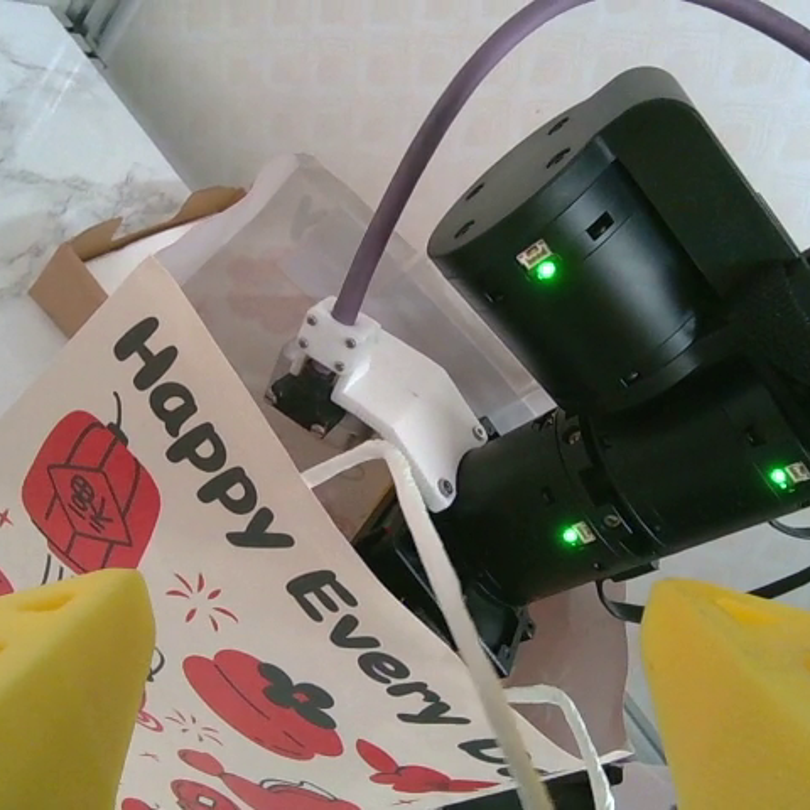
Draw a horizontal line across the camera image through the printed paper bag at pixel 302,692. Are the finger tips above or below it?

Above

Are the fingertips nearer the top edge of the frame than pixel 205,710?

Yes

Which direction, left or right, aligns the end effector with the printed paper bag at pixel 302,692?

Left

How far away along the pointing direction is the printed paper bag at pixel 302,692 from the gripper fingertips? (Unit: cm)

6.5 centimeters

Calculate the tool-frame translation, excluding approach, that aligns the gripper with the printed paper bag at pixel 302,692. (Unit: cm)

3.0 centimeters to the left and 10.7 centimeters down

